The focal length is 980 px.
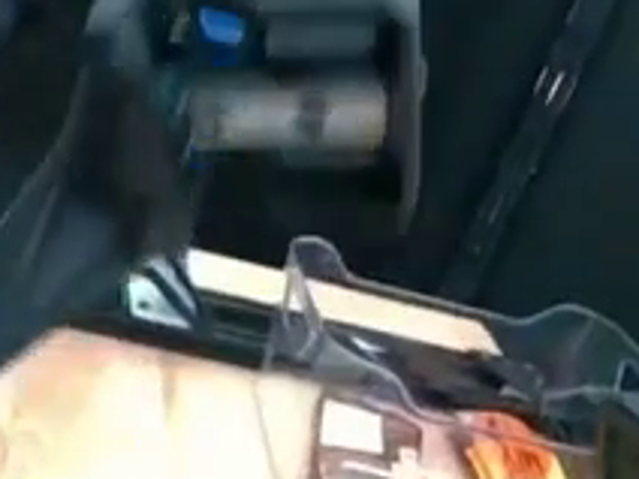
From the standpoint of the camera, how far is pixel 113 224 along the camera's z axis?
0.20 metres

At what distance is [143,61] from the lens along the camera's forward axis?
18.4 centimetres

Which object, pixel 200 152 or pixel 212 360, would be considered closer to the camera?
pixel 200 152

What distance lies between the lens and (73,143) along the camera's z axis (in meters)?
0.18

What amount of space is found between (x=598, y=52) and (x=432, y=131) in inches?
9.72

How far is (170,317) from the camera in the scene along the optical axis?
68.5 centimetres

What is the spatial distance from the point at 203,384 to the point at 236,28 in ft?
1.63

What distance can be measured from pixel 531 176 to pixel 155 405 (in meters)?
0.93

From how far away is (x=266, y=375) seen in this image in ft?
2.23

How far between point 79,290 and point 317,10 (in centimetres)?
7.1

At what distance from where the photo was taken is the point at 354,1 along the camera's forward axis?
7.12 inches

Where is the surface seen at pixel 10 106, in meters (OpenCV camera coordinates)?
(-0.058, -0.025, 0.177)

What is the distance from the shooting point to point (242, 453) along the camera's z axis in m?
0.60

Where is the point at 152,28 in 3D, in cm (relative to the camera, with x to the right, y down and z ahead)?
(-3.3, -4.1, 19.2)

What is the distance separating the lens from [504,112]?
142.6 centimetres

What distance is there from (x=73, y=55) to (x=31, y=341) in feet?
0.18

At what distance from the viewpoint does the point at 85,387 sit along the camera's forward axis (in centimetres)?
59.9

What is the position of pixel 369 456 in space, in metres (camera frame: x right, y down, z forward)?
(0.028, 0.135, 0.613)

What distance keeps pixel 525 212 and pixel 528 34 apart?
0.25 m
